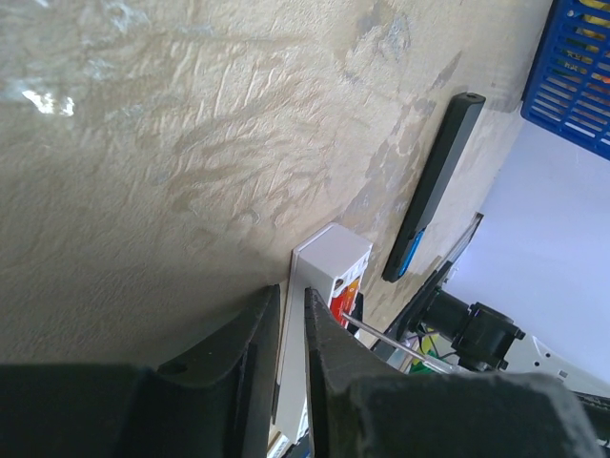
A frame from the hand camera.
If I drew a straight line from the surface at column 538, row 369 to the surface at column 167, row 419, how long would it be? ~22.3 inches
how far away is the surface at column 538, row 369 from the camera in this shot ~19.0 inches
Using depth, how far is the surface at column 71, row 321 from the surface at column 534, row 361? ~22.0 inches
Which has the lower depth value, the surface at column 92, row 100 or the surface at column 534, row 361? the surface at column 92, row 100
